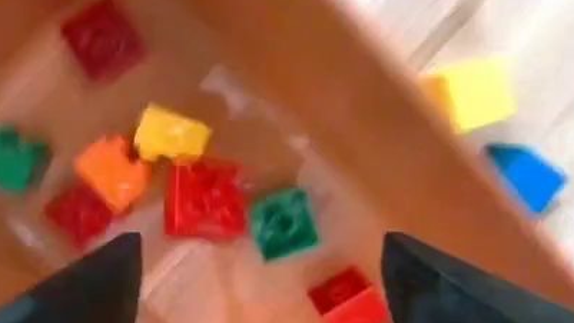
Operator: Say which is more distant from the camera: point (x=225, y=185) or point (x=553, y=205).
Robot: point (x=553, y=205)
Operator: What's the distance to point (x=153, y=2) from the camera position (centimetres)? Round it. Leave out the unit.
Robot: 23
Operator: Depth estimate for point (x=201, y=125), please. Answer in centimetres. Round it. Leave out the unit.
Robot: 22
Operator: Tell me which of point (x=261, y=193) and point (x=182, y=152) is more distant from the lens.
Robot: point (x=261, y=193)
Operator: What's the distance to point (x=33, y=149) from the camera position (centimetres)? Round it. Leave out the unit.
Robot: 22
